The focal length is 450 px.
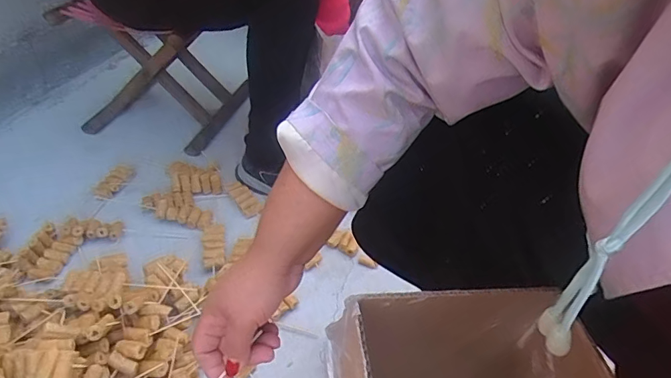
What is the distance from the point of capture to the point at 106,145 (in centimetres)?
105.9

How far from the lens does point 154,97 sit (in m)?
1.081

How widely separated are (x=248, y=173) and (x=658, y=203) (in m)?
0.787

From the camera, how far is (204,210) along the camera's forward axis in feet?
2.876

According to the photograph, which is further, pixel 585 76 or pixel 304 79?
pixel 304 79

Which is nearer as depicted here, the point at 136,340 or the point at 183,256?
the point at 136,340

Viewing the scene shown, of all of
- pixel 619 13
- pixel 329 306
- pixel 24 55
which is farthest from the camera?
pixel 24 55

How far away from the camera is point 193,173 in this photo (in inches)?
36.66

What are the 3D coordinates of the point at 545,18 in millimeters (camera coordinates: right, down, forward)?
(109, -88, 235)

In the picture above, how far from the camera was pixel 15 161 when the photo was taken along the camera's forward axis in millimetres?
1041

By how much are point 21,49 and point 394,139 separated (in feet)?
3.544

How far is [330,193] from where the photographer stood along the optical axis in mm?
378

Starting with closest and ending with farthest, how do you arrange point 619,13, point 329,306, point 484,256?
point 619,13 < point 484,256 < point 329,306

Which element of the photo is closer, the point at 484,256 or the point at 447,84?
the point at 447,84

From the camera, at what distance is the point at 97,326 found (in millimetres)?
564

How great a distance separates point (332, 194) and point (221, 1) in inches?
19.15

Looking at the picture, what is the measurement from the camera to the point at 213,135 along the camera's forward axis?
3.456 ft

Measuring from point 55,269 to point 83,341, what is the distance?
0.840 feet

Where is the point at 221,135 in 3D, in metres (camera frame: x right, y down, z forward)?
(-0.268, -0.126, 1.054)

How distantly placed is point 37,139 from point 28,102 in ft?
0.297

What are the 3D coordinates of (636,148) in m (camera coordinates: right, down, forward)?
(0.143, -0.019, 0.217)

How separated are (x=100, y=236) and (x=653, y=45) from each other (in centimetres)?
83.7

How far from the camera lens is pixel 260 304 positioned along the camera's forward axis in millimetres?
378
